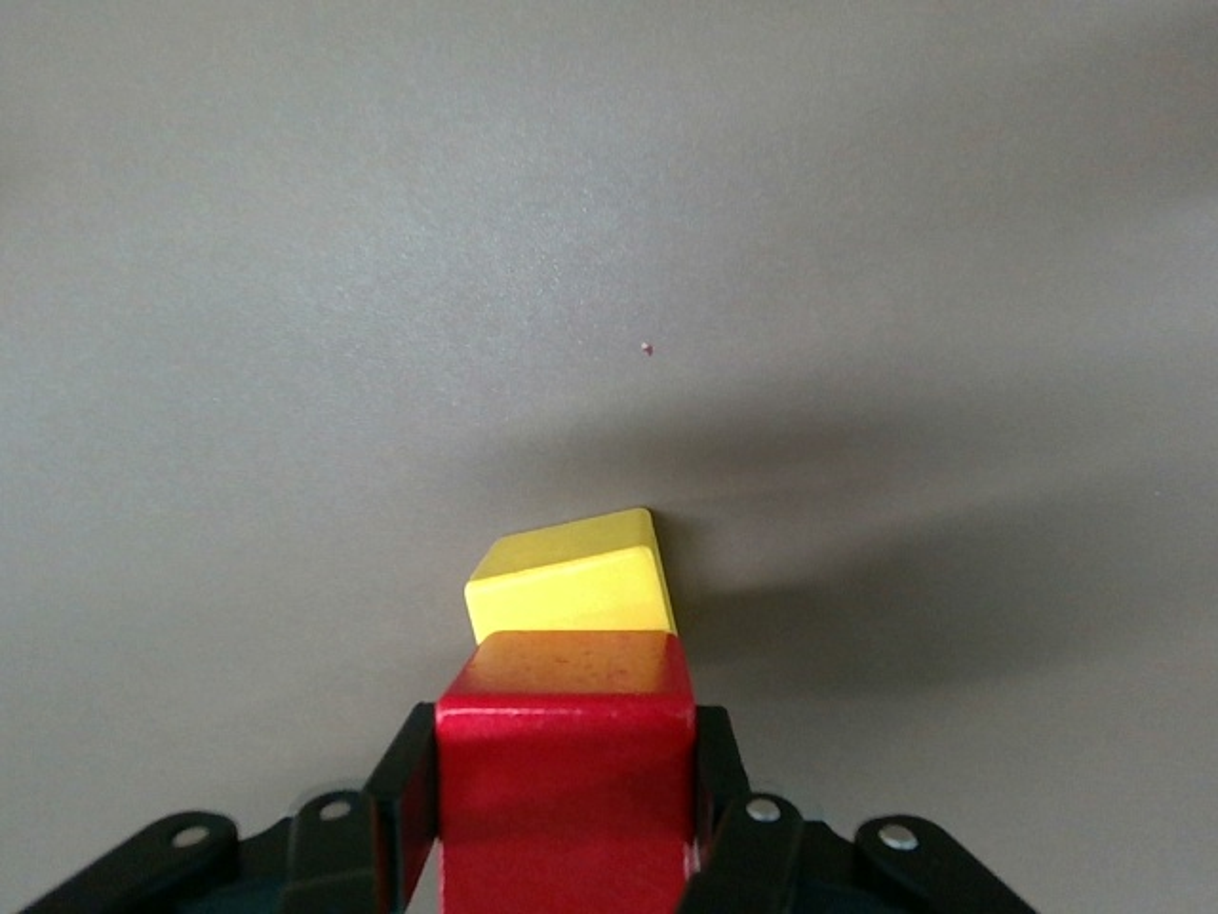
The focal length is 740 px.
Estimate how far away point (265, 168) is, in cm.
21.8
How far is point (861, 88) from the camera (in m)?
0.210
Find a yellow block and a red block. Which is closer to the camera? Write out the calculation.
Yellow block: at (581, 576), depth ≈ 18.4 cm
Red block: at (564, 728), depth ≈ 13.8 cm
Compare the depths: 13.8 < 18.4
Closer to the camera: red block
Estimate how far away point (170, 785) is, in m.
0.251
